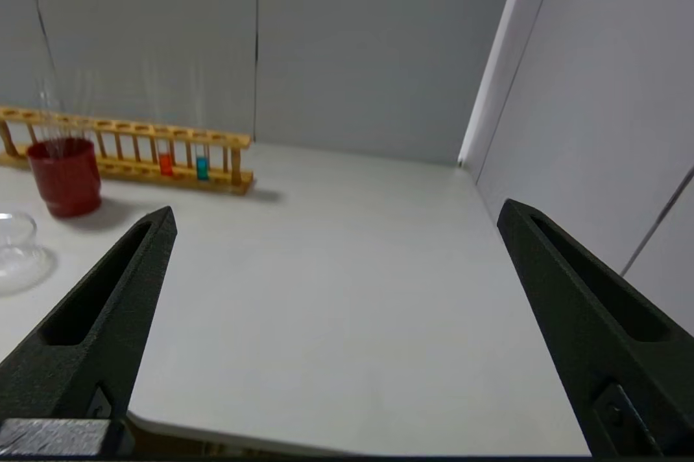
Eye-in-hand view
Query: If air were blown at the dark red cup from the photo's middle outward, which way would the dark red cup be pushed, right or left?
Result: left
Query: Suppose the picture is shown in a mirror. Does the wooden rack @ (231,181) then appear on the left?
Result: no
